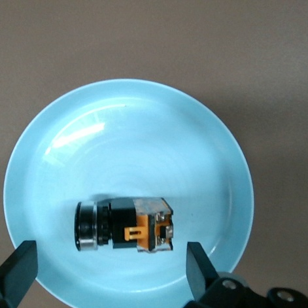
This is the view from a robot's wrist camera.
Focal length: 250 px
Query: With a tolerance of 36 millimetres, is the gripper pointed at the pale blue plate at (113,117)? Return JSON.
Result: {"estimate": false}
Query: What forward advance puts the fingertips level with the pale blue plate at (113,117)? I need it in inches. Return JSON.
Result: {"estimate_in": 1.4}
